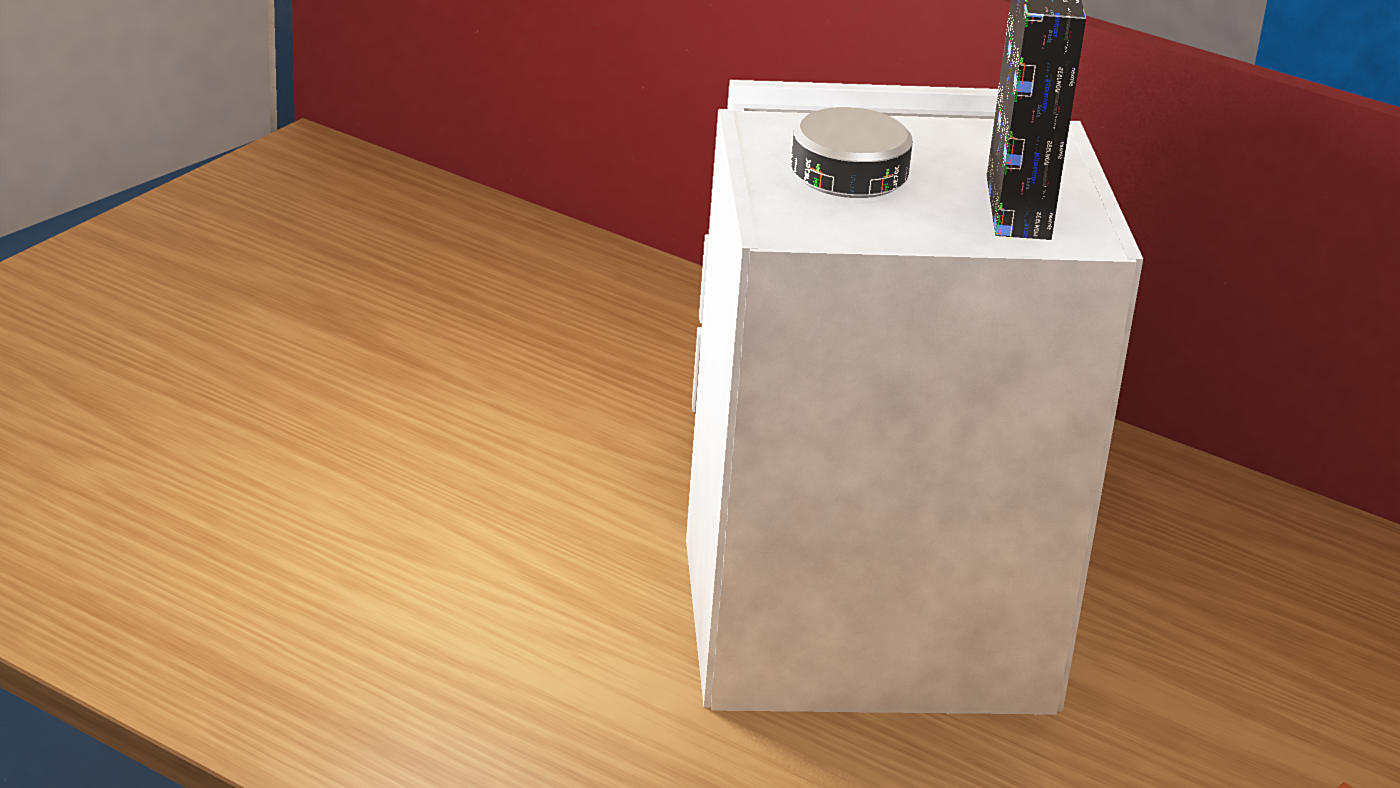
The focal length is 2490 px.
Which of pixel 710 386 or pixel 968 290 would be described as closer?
pixel 968 290

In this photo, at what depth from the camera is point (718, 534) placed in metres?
1.797

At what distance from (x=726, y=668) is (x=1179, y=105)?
649mm

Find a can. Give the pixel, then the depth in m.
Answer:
[851,152], 1.736 m

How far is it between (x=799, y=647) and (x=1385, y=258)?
24.37 inches

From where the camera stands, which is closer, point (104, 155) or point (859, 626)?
point (859, 626)

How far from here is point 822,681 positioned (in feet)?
6.130

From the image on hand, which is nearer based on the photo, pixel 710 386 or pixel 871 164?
pixel 871 164

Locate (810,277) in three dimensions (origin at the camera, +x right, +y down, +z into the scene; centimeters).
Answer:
(7.5, -7.9, 168.8)

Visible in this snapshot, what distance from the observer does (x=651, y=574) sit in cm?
202.3

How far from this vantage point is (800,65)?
2.319 m

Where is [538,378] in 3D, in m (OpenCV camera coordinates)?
(-0.148, -0.014, 2.277)

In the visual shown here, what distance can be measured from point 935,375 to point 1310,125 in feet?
1.682

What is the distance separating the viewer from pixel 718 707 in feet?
6.151

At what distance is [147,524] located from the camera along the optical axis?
203.7 centimetres

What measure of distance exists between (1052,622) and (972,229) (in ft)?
1.054

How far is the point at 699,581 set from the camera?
1.937 meters

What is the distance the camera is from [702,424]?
194.2 centimetres
